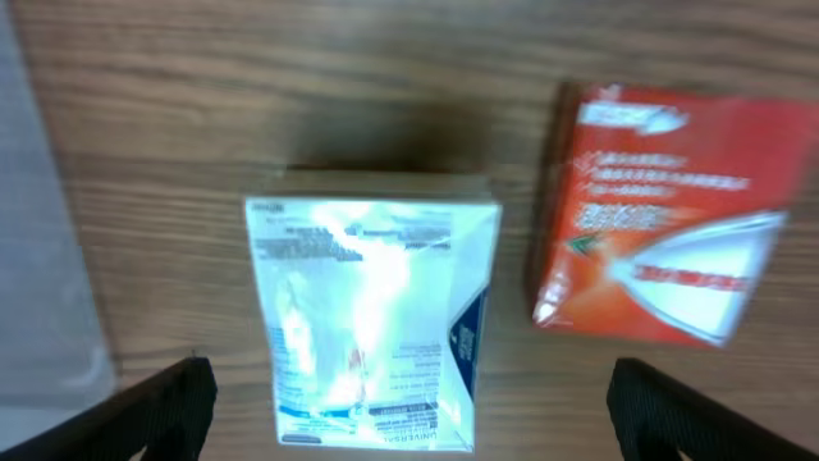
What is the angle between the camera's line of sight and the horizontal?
68 deg
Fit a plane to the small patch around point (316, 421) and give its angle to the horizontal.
5 deg
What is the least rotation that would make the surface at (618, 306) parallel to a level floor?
5 deg
